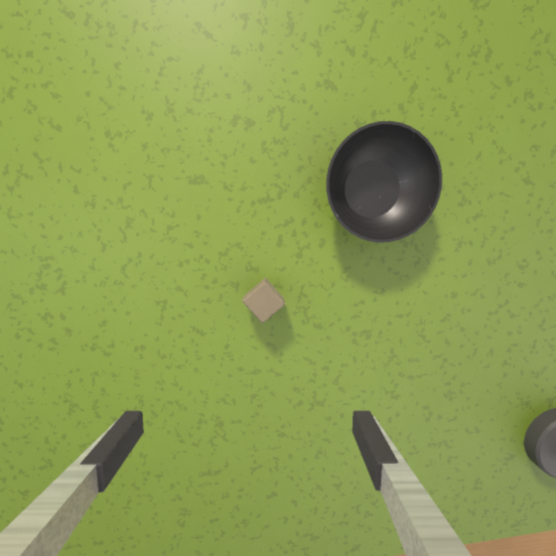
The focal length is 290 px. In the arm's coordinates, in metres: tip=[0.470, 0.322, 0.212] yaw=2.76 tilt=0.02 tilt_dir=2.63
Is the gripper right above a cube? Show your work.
Cube: pixel (263, 300)
Going straight down, the gripper lands at: (261, 304)
Error right in the picture ≈ 0.003 m
Error up in the picture ≈ 0.004 m
Picture right, in the arm's axes = (cos(yaw), sin(yaw)) = (cos(2.76), sin(2.76)) = (-0.928, 0.372)
Picture up, in the arm's axes = (-sin(yaw), cos(yaw)) = (-0.372, -0.928)
Move = error right × picture right + error up × picture up = 0.003 × (-0.928, 0.372) + 0.004 × (-0.372, -0.928) = (-0.004, -0.003) m
New position = tip + move = (0.470, 0.322) + (-0.004, -0.003) = (0.466, 0.319) m
Length of the move = √((-0.004)² + (-0.003)²) = 0.005 m
Lined up (within 0.02 m)? 0.005 < 0.02, so yes
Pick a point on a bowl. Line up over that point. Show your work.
Bowl: pixel (383, 182)
Going straight down, the gripper lands at: (261, 304)
Error right in the picture ≈ 0.139 m
Error up in the picture ≈ 0.134 m
Picture right, in the arm's axes = (cos(yaw), sin(yaw)) = (cos(2.76), sin(2.76)) = (-0.928, 0.372)
Picture up, in the arm's axes = (-sin(yaw), cos(yaw)) = (-0.372, -0.928)
Move = error right × picture right + error up × picture up = 0.139 × (-0.928, 0.372) + 0.134 × (-0.372, -0.928) = (-0.179, -0.073) m
New position = tip + move = (0.470, 0.322) + (-0.179, -0.073) = (0.291, 0.249) m
Length of the move = √((-0.179)² + (-0.073)²) = 0.193 m
Lined up before moving (within 0.02 m)? 0.193 ≥ 0.02, so no
